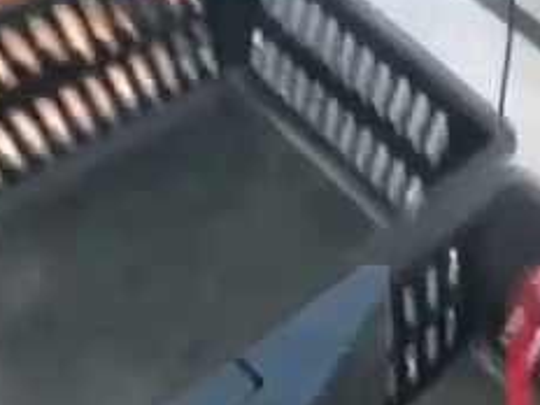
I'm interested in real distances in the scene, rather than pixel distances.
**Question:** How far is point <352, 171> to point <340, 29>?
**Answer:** 4.3 cm

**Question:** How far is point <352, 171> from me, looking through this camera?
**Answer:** 22.2 cm

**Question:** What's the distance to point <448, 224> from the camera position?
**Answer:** 15.3 cm

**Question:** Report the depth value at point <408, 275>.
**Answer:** 15.2 cm

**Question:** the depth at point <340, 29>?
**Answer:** 20.2 cm

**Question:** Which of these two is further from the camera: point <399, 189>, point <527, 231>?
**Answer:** Point <399, 189>

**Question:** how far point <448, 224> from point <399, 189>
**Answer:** 5.8 cm

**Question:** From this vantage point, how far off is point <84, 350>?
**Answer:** 19.8 cm

